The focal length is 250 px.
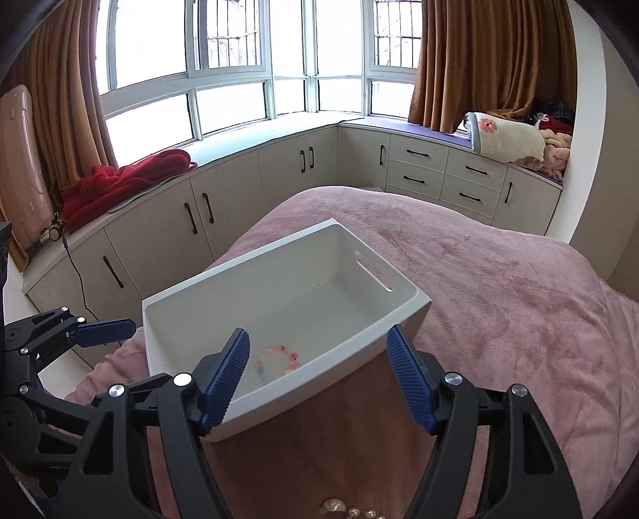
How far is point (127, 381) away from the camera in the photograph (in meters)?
0.254

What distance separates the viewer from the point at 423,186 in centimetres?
132.6

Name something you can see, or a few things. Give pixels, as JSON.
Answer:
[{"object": "pearl strand", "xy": [334, 505]}]

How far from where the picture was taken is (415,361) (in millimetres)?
92

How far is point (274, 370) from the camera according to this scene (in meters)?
0.284

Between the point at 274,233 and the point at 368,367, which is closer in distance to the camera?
the point at 368,367

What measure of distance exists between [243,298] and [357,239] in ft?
0.565

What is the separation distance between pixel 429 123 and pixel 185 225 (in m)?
1.665

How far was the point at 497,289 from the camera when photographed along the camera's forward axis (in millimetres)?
338

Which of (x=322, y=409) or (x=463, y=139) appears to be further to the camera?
(x=463, y=139)

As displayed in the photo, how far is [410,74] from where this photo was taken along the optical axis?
53.73 inches

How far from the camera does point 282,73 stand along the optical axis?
1554 mm

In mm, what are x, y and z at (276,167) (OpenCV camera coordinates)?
(-207, -471, 1102)

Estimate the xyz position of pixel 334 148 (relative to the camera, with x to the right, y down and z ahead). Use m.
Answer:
(0.096, -0.760, 1.465)

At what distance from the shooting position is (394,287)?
0.925ft

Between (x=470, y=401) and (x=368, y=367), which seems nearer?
(x=470, y=401)

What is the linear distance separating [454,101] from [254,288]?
5.665 feet

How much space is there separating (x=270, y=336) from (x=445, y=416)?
287 mm
